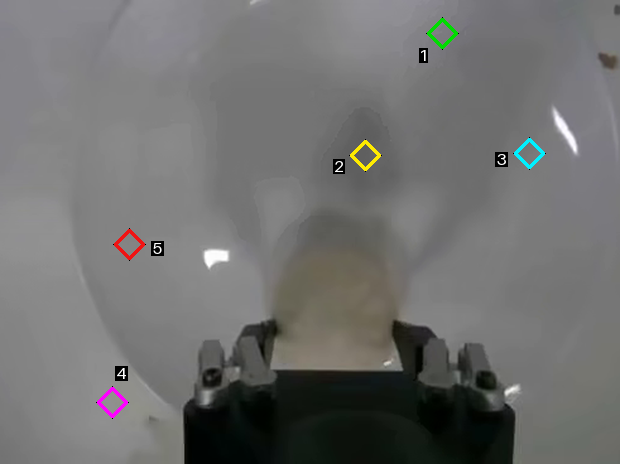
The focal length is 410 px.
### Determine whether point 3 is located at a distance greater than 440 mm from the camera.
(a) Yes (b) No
b

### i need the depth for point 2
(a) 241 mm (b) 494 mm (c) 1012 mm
a

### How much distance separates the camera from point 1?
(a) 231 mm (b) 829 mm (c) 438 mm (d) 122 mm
a

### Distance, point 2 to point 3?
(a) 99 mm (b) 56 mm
a

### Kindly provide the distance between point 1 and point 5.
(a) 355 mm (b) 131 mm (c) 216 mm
c

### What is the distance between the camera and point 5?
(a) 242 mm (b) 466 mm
a

